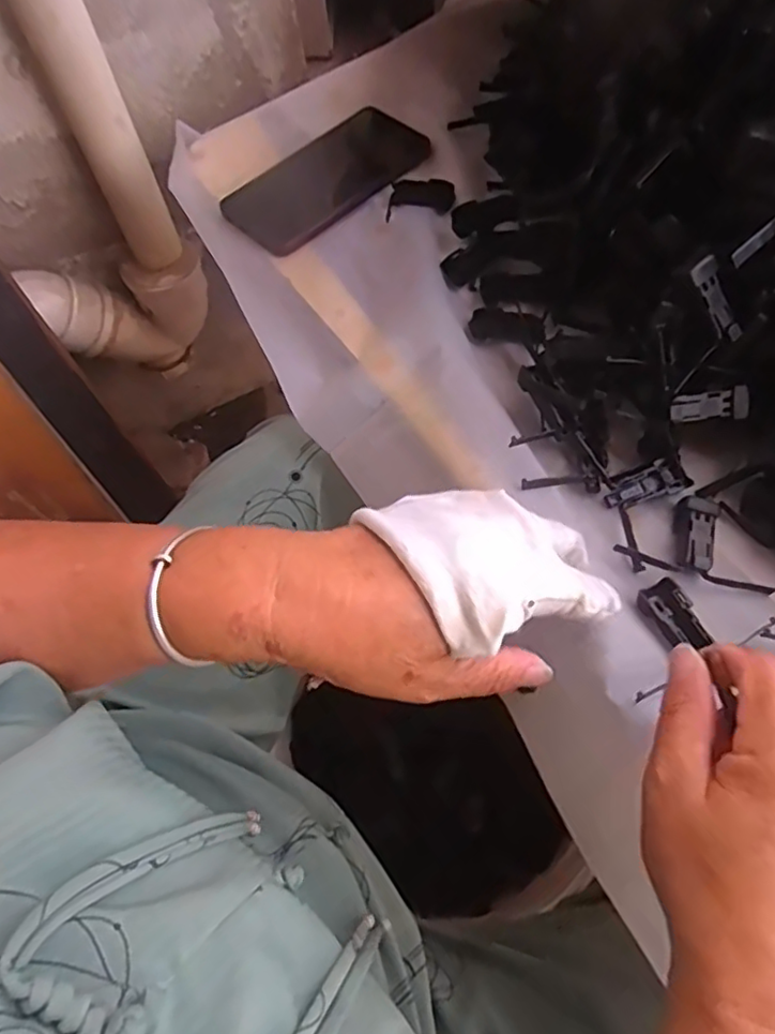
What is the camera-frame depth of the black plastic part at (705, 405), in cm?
35.1
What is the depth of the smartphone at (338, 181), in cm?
51.3
